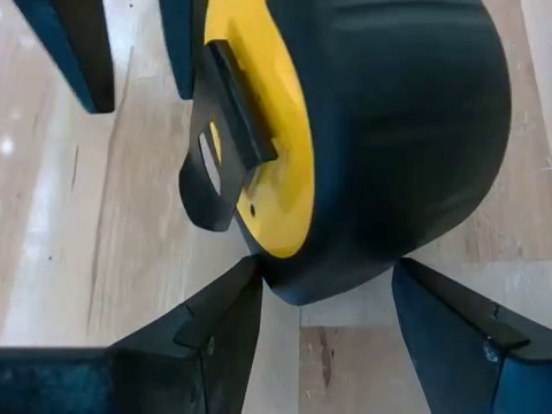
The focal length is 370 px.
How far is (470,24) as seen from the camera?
66mm

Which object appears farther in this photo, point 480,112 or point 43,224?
point 43,224

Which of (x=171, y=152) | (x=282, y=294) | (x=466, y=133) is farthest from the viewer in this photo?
(x=171, y=152)

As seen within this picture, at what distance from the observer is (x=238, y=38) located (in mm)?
78

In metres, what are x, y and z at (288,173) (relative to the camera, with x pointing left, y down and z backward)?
(-0.002, -0.007, -0.073)

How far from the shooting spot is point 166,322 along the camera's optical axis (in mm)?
67

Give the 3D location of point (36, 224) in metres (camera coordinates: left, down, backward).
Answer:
(0.111, 0.008, -0.178)

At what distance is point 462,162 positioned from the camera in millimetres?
67

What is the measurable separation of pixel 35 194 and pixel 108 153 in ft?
0.139

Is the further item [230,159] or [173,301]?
[173,301]

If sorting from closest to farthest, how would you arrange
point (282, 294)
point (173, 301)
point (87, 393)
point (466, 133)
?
point (87, 393) < point (466, 133) < point (282, 294) < point (173, 301)

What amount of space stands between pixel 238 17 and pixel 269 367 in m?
0.107

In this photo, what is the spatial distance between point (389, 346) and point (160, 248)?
95mm

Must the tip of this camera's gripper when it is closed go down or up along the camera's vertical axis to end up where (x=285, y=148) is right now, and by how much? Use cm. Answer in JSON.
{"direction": "up", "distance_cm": 3.1}

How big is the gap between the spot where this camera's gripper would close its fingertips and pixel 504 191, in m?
0.066

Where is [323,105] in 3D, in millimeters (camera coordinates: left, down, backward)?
(-8, -17, -61)

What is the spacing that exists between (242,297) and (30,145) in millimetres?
171

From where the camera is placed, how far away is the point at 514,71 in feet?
0.428

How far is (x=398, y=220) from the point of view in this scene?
0.068 m

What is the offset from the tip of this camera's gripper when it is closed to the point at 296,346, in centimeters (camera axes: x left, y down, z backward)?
(1.0, 2.8, -1.8)

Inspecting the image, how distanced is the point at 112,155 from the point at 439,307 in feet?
0.510

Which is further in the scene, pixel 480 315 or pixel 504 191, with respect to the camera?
pixel 504 191

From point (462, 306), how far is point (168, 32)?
0.334 ft

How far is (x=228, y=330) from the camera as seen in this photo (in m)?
0.071

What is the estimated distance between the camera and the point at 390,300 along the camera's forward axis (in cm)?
12.2

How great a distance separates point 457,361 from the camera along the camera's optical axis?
70 mm

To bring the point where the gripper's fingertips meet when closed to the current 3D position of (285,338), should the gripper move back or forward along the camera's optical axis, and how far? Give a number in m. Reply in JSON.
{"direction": "forward", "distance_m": 0.020}
